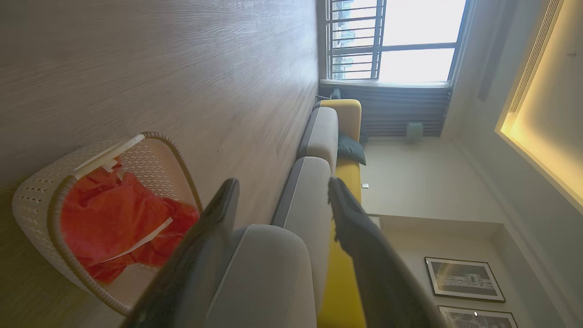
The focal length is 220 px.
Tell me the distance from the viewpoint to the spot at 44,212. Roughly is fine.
0.25 meters

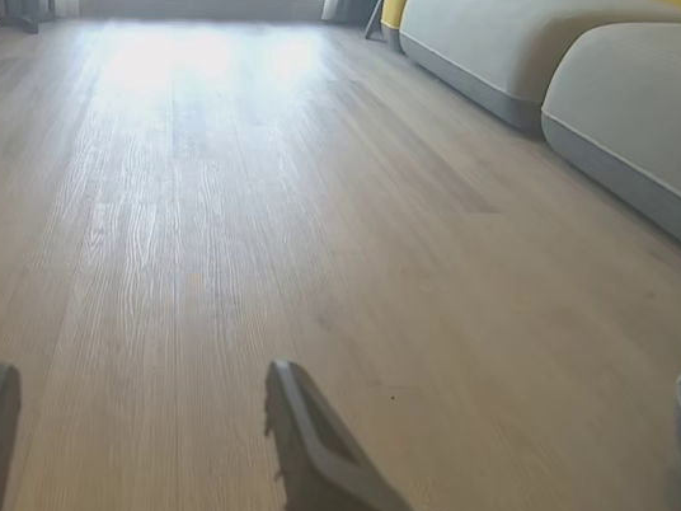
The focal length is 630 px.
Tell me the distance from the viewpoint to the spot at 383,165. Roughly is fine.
1.73 meters

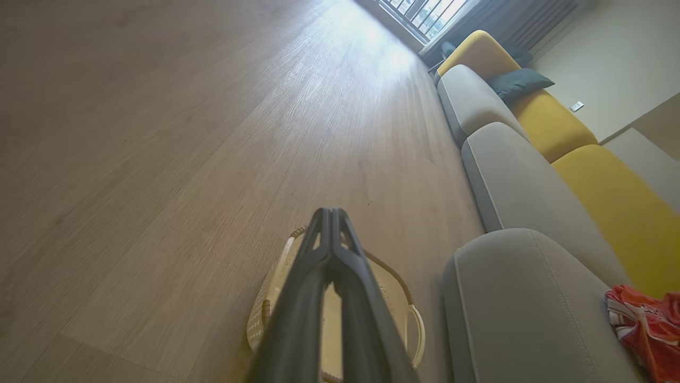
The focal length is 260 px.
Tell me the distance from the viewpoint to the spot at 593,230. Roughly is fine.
1.16 meters

